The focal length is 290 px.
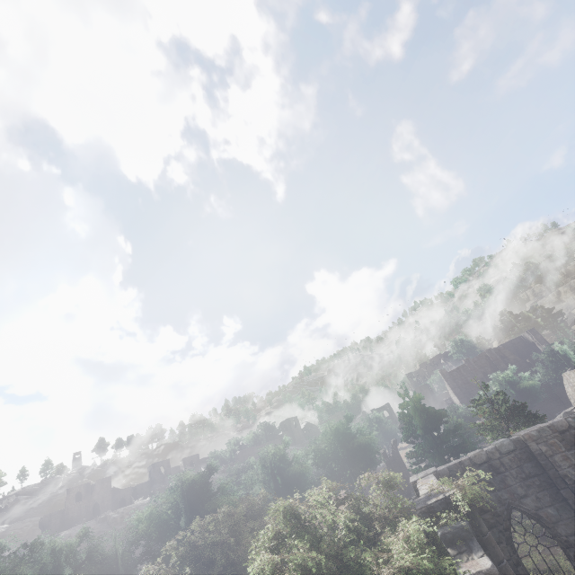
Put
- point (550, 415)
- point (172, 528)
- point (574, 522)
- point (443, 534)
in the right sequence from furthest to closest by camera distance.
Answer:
point (550, 415)
point (172, 528)
point (574, 522)
point (443, 534)

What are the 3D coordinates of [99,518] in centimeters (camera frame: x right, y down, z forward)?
(-4816, 5919, 7356)

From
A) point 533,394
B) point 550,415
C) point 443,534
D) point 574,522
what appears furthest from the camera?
point 550,415

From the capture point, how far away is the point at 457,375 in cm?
5597

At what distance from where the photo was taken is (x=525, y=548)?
19.4 metres

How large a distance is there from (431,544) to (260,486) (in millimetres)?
33136

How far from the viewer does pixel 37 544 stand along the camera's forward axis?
2328 cm

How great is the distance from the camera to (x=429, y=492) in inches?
372

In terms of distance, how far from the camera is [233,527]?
2181cm

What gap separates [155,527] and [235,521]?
49.2 feet

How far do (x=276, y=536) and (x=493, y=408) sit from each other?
17830 mm

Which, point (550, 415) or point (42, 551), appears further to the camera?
point (550, 415)

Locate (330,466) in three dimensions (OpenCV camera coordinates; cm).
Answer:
(611, 2566, 4116)

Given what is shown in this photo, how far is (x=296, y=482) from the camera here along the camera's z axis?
38.2 metres

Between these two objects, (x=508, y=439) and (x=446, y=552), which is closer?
(x=446, y=552)

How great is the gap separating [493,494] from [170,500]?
3191 centimetres

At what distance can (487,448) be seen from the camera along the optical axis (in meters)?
12.5

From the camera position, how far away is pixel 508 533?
11117mm

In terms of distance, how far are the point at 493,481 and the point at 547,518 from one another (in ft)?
6.08

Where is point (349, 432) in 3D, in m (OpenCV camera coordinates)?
(9.13, 21.53, 42.66)

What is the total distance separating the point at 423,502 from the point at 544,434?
276 inches

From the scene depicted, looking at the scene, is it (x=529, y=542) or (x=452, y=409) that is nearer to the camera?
(x=529, y=542)

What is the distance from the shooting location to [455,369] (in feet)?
185
